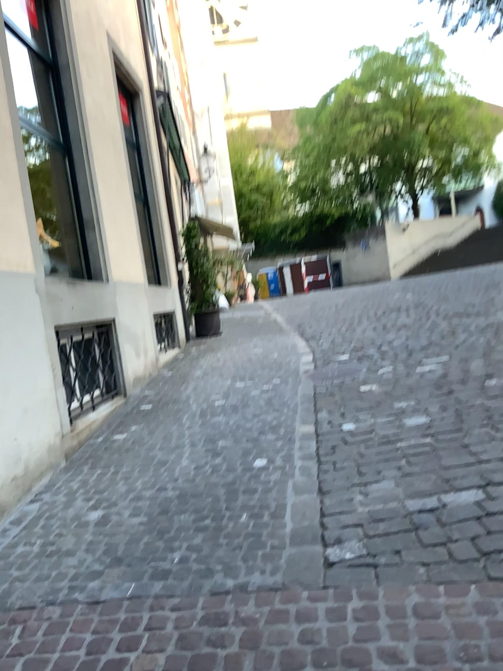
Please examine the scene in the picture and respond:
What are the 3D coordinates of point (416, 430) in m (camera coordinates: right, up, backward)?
(1.11, -0.68, -3.70)

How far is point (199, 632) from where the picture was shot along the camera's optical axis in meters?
2.02

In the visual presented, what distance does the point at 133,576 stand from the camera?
2.44 m

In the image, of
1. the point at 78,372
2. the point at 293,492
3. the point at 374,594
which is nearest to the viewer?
the point at 374,594

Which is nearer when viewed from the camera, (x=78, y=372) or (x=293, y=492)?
(x=293, y=492)

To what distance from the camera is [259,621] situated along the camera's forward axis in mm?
2025

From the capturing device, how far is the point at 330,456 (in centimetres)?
349

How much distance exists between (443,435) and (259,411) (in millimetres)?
1654

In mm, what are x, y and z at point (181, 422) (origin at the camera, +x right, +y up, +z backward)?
(-597, -805, -4770)

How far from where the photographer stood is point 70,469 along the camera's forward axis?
3973 millimetres

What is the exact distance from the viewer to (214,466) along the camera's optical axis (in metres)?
3.61

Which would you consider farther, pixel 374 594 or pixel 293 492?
pixel 293 492

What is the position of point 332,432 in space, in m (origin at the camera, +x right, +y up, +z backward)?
(0.58, -0.74, -3.93)

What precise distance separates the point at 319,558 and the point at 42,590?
4.03ft

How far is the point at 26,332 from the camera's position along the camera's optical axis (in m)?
3.79

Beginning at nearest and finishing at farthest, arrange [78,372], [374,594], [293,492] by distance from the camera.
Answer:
1. [374,594]
2. [293,492]
3. [78,372]

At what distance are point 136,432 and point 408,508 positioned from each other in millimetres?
2619

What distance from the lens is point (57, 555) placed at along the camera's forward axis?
8.96 ft

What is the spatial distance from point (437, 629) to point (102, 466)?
268 centimetres

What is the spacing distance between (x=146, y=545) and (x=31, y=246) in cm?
234

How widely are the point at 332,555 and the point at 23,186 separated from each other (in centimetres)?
328

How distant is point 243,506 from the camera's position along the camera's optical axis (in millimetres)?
2969
